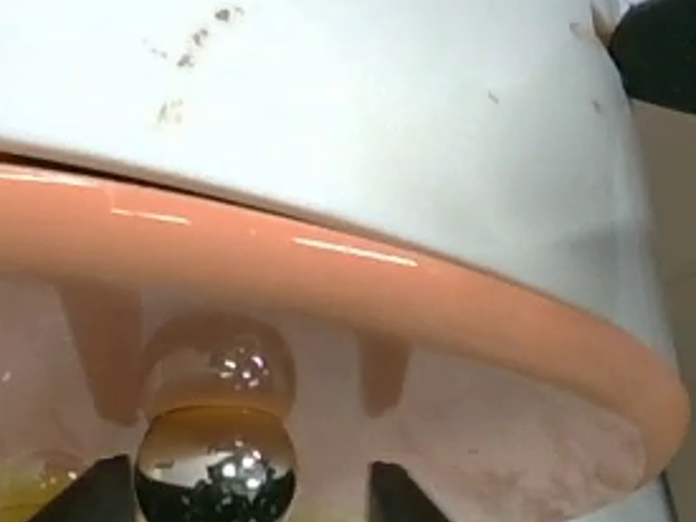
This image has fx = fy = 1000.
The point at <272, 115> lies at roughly 0.108 m from the camera.
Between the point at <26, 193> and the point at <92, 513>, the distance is 0.044 m.
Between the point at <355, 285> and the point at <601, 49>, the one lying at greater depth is the point at <601, 49>.
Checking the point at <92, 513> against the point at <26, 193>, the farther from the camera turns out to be the point at <92, 513>.
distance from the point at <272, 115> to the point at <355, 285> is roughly 0.020 m
